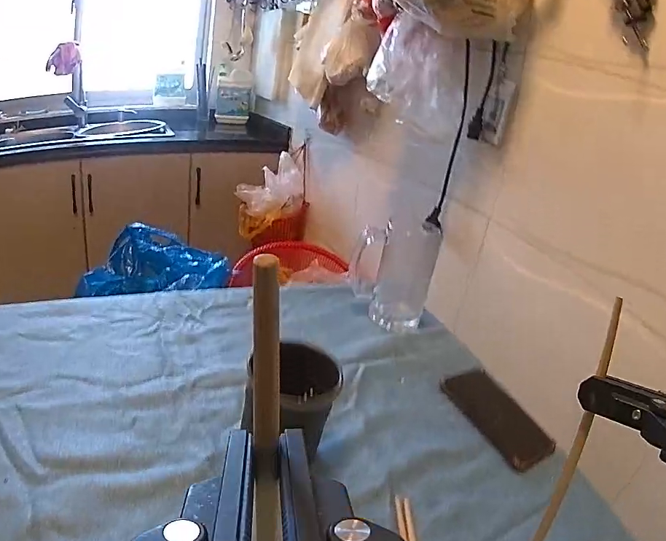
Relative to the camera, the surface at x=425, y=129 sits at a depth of 0.797 metres.
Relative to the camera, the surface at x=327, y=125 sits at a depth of 1.170 metres.
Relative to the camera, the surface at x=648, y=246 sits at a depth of 0.493 metres.
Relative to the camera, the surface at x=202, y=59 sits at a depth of 1.797 metres.
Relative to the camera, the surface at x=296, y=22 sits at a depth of 1.394 metres.
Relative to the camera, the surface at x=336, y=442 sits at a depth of 0.432 metres.
